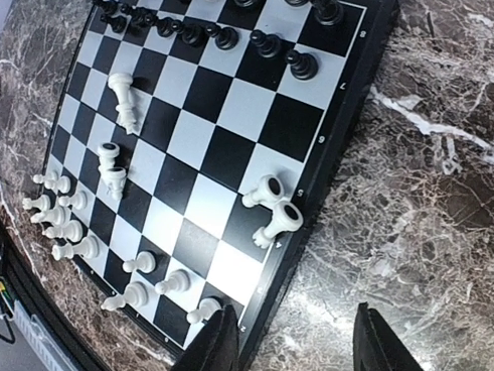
Horizontal and vertical move so the jaws point at the black chessmen @ <302, 64>? Give it in centimetres. Reply in plain English.
Move 0 cm right and 5 cm up to align with the black chessmen @ <302, 64>.
With depth held fixed, what translation aligns the gripper with the pawn @ <226, 37>? Give it in centimetres. Reply in plain English.
Shift it 4 cm left and 6 cm up.
Do you know how far the fingertips are from the white chessmen @ <287, 217>? Give it in centimetres. Reply in plain English.
Distance is 8 cm.
Tool tip moves 5 cm along its heading. Still short of the black chessmen @ <302, 64> afterwards?
yes
if the hand moves 6 cm straight ahead, does it still fall short of the pawn @ <226, 37>
yes
